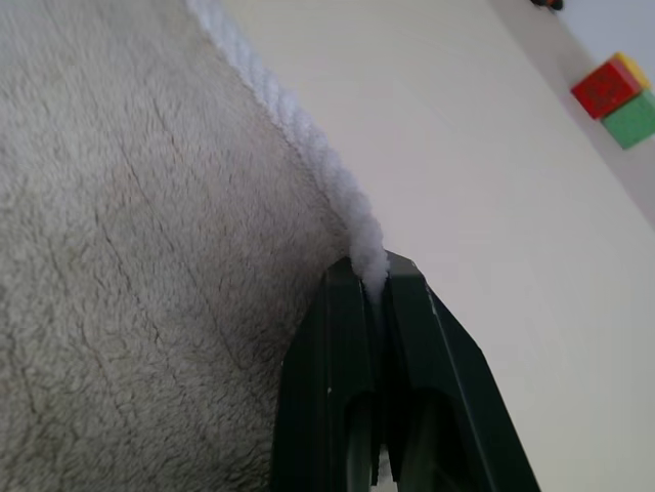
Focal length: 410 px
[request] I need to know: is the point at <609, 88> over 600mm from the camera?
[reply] no
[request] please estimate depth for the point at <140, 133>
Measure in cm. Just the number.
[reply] 9.2
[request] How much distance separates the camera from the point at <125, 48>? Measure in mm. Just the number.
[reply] 101
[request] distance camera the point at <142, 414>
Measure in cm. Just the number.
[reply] 6.9
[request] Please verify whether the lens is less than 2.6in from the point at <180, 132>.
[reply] no
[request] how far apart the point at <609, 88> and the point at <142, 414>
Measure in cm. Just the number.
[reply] 47.0
